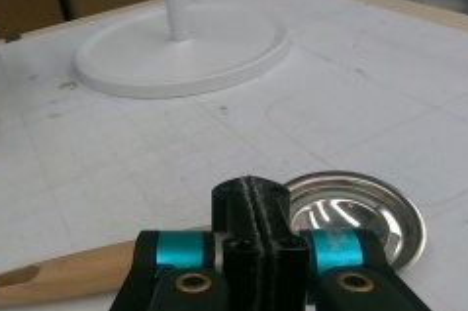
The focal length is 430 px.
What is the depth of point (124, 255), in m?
0.189
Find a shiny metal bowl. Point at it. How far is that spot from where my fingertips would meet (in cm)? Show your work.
Where the fingertips would meet: at (237, 223), depth ≈ 11.2 cm
Shiny metal bowl: at (337, 198), depth ≈ 21.7 cm
Ahead = object depth − fingertip depth = 21.7 − 11.2 = 10.5 cm
Right of the fingertips ≈ 5.9 cm
Down from the fingertips ≈ -0.7 cm
Total distance = √(ahead² + right² + down²) = √(10.5² + 5.9² + (-0.7)²) = 12.1 cm
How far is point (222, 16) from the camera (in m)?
0.451
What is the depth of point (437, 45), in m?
0.360
